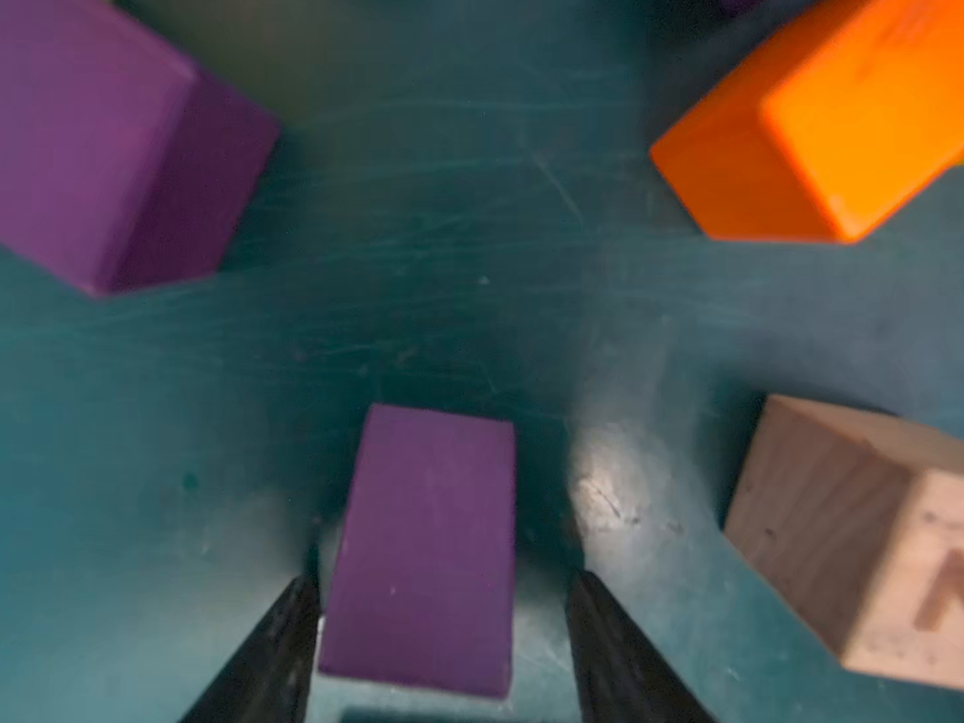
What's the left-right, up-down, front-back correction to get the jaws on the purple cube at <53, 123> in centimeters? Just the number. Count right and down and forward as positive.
-4.5, -8.7, -0.5
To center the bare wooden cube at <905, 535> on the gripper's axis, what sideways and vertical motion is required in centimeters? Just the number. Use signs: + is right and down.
6.4, -4.0
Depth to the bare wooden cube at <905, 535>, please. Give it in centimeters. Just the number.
6.0
